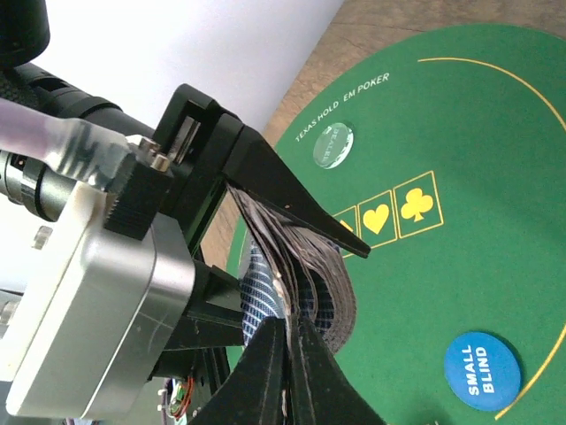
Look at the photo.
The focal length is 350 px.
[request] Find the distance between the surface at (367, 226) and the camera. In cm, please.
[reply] Roughly 35.9 centimeters
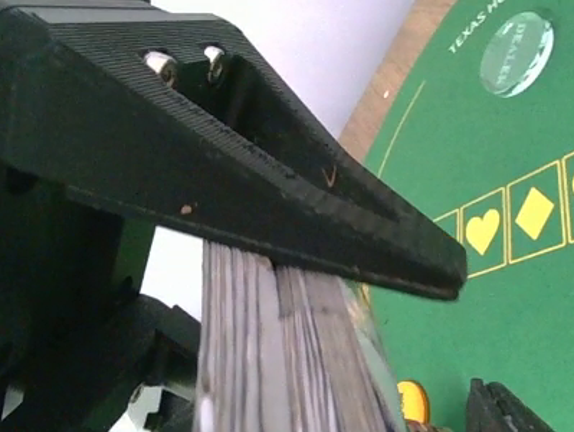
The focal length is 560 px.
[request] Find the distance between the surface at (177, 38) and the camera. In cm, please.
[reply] Roughly 10.6 centimeters
